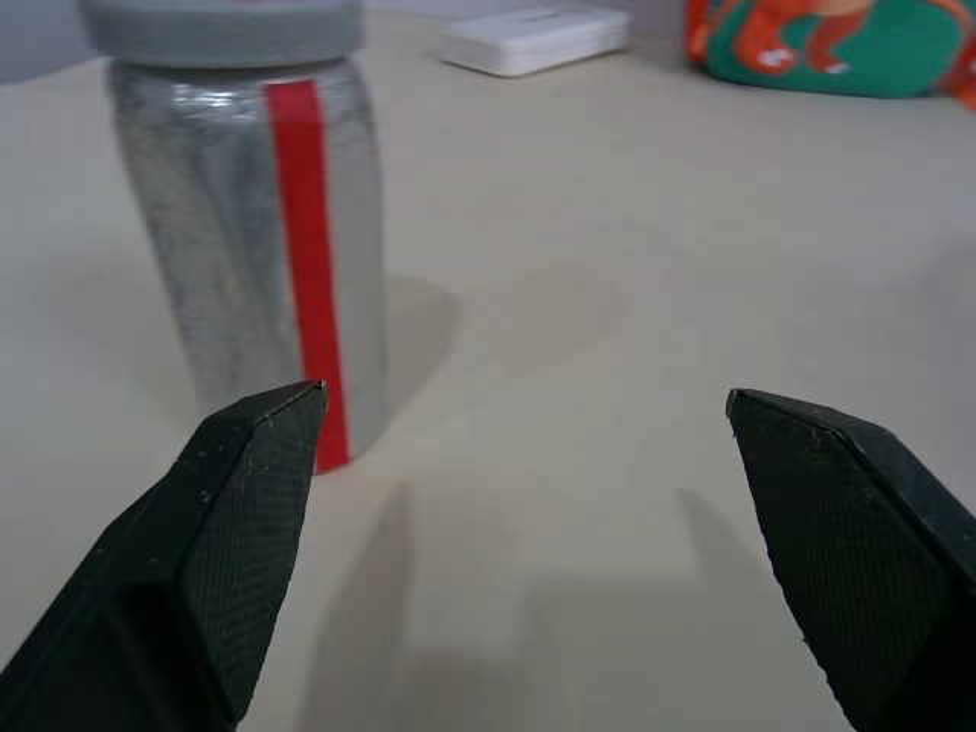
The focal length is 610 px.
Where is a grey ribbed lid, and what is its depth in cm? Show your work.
Pixel: (177, 34)
Endpoints: (89, 34), (362, 34)
Size in pixels = 362 - 89 = 273 px
Real size ~ 4.6 cm
Distance from the camera = focal length * real size / size in pixels = 610 * 4.6 / 273 = 10.3 cm
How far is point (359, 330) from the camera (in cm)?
14.4
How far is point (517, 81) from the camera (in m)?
0.487
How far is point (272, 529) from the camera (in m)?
0.077
